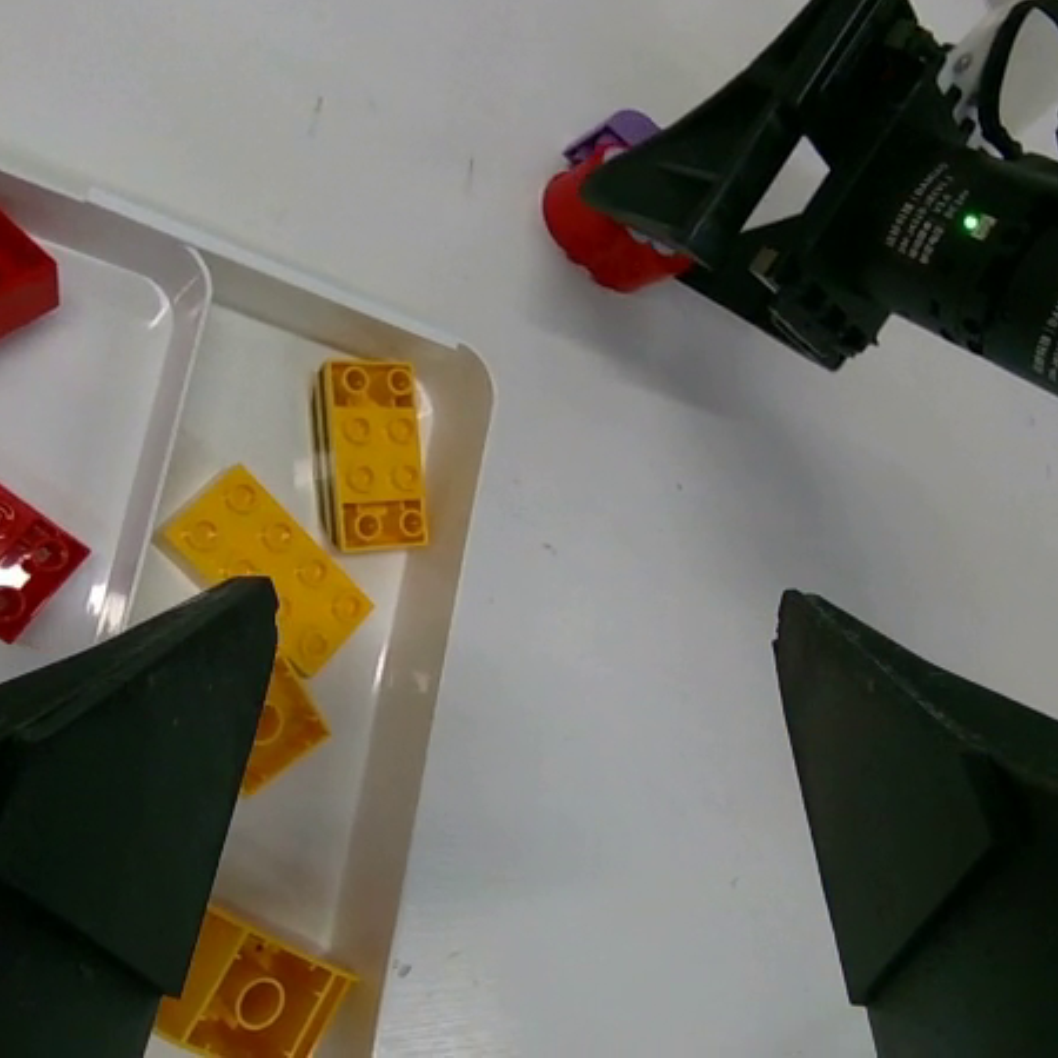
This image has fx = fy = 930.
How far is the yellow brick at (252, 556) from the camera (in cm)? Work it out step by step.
Physical span: about 6.2 cm
Edges: (195, 499), (340, 644)
Span in pixels = sqrt((340 - 195)^2 + (644 - 499)^2) = 205 px
Depth = focal length * physical span / span in pixels = 930 * 6.2 / 205 = 28.1 cm
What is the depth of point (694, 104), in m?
0.450
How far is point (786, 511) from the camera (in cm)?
45.8
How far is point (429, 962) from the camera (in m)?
0.322
